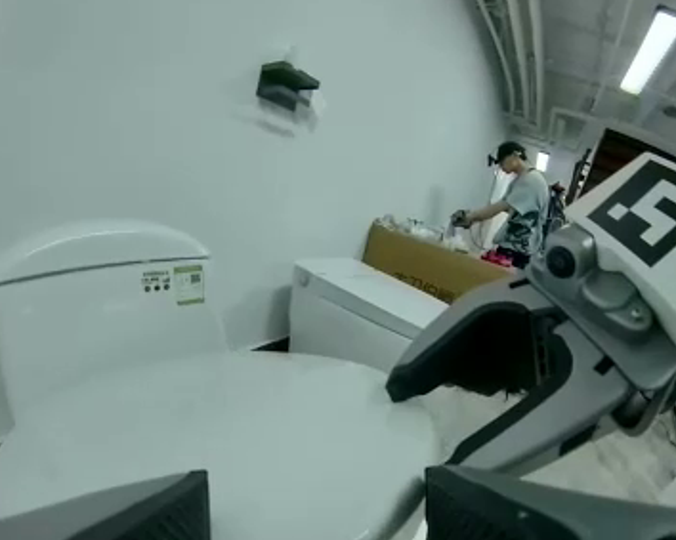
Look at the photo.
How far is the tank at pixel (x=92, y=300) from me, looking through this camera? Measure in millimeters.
350mm
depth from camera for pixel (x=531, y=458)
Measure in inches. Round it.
4in
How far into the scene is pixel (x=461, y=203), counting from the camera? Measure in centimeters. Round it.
315cm
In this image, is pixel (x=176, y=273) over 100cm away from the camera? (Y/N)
N
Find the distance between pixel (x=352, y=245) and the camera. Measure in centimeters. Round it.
155cm
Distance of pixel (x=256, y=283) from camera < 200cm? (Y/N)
Y
